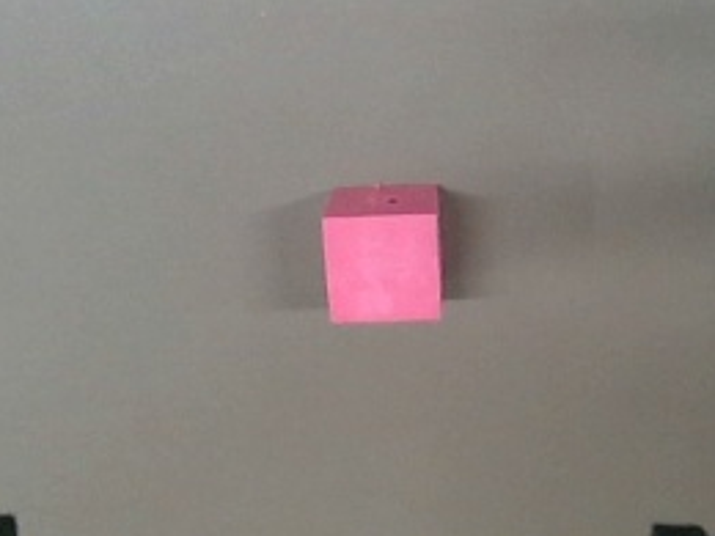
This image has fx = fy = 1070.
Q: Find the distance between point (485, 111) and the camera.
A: 59.1 centimeters
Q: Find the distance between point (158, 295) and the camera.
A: 64.3 centimeters
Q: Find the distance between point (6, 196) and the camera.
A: 63.0 centimeters
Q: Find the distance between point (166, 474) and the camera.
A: 68.1 centimeters
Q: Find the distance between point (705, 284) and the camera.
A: 61.4 centimeters
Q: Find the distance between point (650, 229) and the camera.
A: 60.6 centimeters
